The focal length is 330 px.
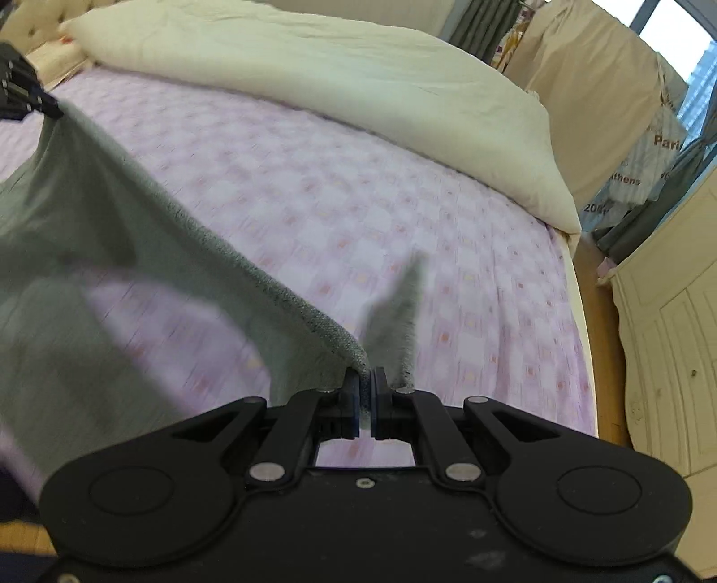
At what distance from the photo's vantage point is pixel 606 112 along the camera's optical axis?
1329 mm

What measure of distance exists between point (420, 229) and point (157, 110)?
0.56m

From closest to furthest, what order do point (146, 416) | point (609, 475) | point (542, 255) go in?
point (609, 475) < point (146, 416) < point (542, 255)

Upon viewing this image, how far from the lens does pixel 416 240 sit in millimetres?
473

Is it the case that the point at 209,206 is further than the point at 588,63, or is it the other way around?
the point at 588,63

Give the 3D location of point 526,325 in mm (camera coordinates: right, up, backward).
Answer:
(256, -45, -465)

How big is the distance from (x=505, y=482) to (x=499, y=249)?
0.56 meters

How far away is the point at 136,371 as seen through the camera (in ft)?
0.81

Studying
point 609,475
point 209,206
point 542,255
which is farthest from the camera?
point 542,255

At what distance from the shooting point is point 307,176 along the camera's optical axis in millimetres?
476

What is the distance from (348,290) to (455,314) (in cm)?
15.0

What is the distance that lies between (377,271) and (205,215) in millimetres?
236

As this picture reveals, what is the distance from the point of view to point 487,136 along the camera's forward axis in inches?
26.17

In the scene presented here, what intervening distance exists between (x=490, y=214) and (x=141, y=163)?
25.08 inches

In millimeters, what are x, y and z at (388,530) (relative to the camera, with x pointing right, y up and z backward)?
(4, -37, -42)

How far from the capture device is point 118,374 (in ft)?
0.78

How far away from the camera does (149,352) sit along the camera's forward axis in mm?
264

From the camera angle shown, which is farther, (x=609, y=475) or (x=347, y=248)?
(x=347, y=248)

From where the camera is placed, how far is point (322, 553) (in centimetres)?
3.7

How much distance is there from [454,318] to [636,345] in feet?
5.09

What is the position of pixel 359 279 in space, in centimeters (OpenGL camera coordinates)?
(-0.5, 2.1, -39.7)

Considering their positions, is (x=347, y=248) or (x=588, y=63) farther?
(x=588, y=63)

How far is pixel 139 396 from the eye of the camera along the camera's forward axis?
0.781 feet
